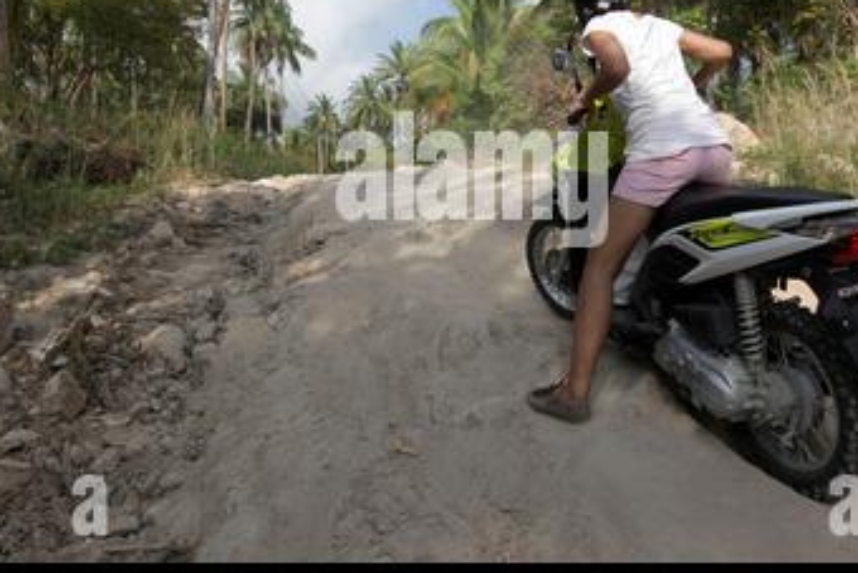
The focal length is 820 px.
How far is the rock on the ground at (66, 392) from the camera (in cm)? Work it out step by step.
Edge pixels: (66, 368), (66, 416)
Real size ≈ 18.8 cm
Size in pixels = 416 − 368 = 48 px
Depth = focal length × real size / size in pixels = 820 × 18.8 / 48 = 321.2 cm
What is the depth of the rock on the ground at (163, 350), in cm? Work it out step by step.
Edge pixels: (139, 346), (189, 346)
Real size ≈ 22.2 cm
Size in pixels = 189 − 139 = 50 px
Depth = focal length × real size / size in pixels = 820 × 22.2 / 50 = 364.1 cm
